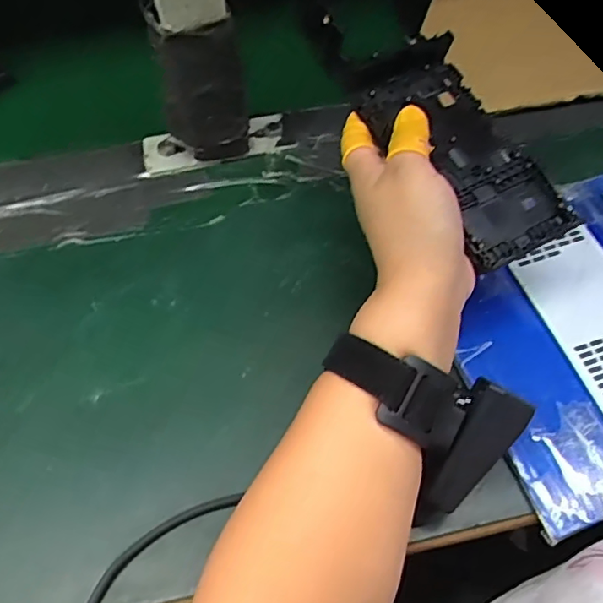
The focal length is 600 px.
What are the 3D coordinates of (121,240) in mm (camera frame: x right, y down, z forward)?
(-132, -45, 440)

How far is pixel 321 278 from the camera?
415 mm

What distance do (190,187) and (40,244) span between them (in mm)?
118

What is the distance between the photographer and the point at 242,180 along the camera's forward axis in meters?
0.469

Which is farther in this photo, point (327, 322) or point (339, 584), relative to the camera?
point (327, 322)

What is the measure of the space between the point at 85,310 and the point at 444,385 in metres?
0.250

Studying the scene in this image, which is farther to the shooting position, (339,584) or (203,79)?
(203,79)

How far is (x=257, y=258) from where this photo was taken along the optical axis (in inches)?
16.77

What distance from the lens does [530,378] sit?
1.225 feet

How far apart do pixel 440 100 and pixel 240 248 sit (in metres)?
0.167

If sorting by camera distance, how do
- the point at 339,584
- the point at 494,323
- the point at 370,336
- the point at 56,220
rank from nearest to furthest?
1. the point at 339,584
2. the point at 370,336
3. the point at 494,323
4. the point at 56,220

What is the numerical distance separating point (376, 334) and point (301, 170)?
22.3cm

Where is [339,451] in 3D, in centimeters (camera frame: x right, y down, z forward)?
(1.7, 6.8, 27.2)

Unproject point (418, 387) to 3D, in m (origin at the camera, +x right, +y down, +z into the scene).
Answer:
(0.054, 0.040, 0.279)

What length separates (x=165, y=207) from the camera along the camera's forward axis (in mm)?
456

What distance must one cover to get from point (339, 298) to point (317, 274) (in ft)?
0.089

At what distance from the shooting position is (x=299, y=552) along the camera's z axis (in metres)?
0.261

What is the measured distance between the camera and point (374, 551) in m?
0.268

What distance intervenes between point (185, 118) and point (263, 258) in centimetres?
11.5

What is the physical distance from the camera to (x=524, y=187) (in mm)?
355

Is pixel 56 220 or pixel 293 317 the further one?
pixel 56 220

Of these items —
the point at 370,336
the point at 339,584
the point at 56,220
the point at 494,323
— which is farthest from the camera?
the point at 56,220

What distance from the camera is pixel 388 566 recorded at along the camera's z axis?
27.1cm
